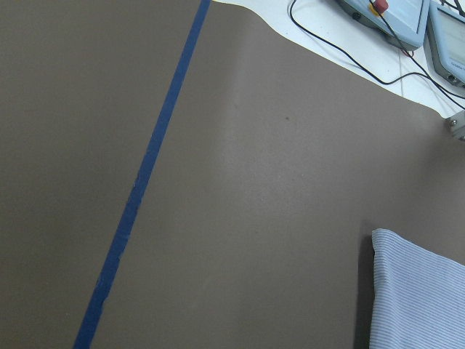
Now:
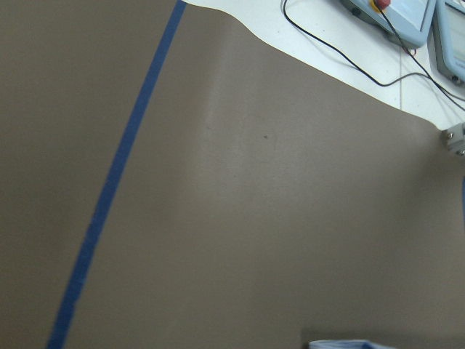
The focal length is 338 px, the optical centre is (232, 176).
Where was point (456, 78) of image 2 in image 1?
[453, 78]
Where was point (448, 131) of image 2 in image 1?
[451, 119]
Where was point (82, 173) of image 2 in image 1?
[127, 144]
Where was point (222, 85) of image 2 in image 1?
[246, 71]
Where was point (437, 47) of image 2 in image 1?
[432, 49]
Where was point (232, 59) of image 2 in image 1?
[254, 49]
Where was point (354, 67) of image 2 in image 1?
[358, 67]
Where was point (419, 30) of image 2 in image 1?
[416, 33]
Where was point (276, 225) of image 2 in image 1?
[301, 196]
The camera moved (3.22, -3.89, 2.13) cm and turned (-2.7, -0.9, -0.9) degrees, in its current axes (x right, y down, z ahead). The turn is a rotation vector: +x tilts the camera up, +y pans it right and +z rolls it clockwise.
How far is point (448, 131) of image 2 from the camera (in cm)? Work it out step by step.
In image 1: (451, 119)
Lens distortion: small
Corrected for the turn = (451, 119) rotated by (2.7, 0.9, 0.9) degrees = (462, 105)
Disparity in y = 105 - 131 = -26 px
Pixels from centre = 105 - 176 = -71 px
Depth = (focal length * move down - pixels from centre * move ahead) / disparity = (338 * (-3.89) - (-71) * 2.13) / (-26) = (-1314.82 - (-151.23)) / (-26) = -1163.59 / (-26) = 44.8 cm
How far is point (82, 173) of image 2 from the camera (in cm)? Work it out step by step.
In image 1: (127, 144)
Lens distortion: small
Corrected for the turn = (127, 144) rotated by (2.7, 0.9, 0.9) degrees = (133, 126)
Disparity in x = 133 - 82 = 51 px
Pixels from centre = 133 - 232 = -99 px
Depth = (focal length * move right - pixels from centre * move ahead) / disparity = (338 * 3.22 - (-99) * 2.13) / 51 = (1088.36 - (-210.87)) / 51 = 1299.23 / 51 = 25.5 cm
